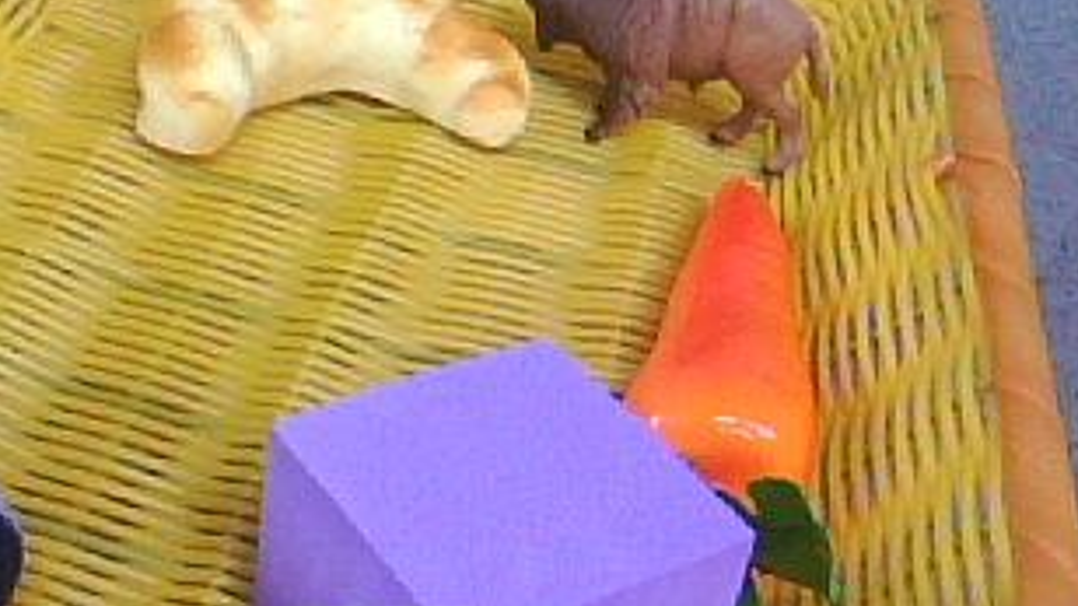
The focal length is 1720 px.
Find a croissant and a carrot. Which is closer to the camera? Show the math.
Croissant: at (302, 12), depth ≈ 46.1 cm
Carrot: at (722, 387), depth ≈ 35.2 cm
Compare the depths: 35.2 < 46.1
Closer to the camera: carrot
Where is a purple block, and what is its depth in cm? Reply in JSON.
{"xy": [491, 485], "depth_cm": 29.0}
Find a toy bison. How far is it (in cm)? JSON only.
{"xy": [652, 8], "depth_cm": 46.7}
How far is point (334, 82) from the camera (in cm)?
47.7
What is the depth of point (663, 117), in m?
0.51
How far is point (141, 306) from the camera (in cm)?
40.6
